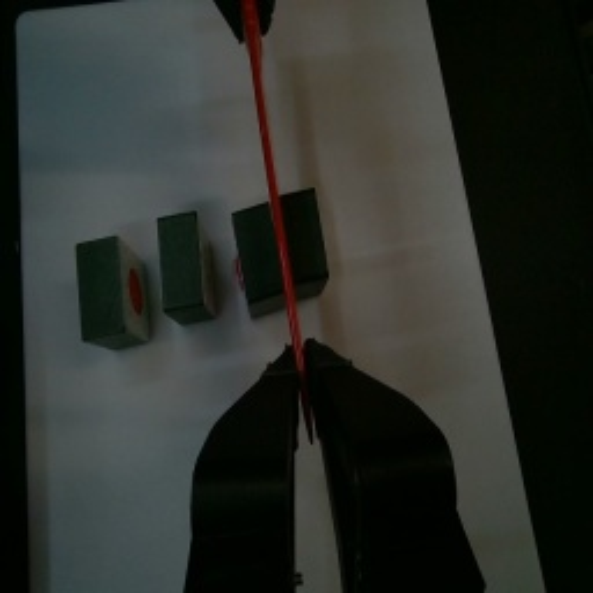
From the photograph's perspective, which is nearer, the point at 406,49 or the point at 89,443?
the point at 89,443

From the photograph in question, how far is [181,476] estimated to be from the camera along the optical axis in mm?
176

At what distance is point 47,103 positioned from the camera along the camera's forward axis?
211 mm

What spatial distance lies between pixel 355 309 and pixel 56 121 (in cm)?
19.3

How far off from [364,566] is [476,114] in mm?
216

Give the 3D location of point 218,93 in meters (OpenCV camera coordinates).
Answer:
(-0.048, -0.092, 0.215)

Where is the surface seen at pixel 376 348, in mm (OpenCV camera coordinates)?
(41, 20, 189)

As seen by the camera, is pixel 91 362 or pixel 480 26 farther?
pixel 480 26

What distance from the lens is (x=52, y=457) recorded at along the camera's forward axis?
176 millimetres

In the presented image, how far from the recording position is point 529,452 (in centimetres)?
18.1

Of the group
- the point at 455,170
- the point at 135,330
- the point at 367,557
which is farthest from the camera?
the point at 455,170

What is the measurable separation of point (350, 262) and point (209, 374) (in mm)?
88

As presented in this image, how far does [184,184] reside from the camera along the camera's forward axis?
204 mm

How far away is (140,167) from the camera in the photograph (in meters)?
0.205

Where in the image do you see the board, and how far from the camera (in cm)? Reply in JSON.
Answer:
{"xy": [93, 116], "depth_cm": 21.0}

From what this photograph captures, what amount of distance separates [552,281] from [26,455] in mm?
286

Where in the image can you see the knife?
(269, 163)

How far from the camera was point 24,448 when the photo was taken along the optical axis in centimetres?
17.6

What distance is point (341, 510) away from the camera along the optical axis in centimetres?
10.5
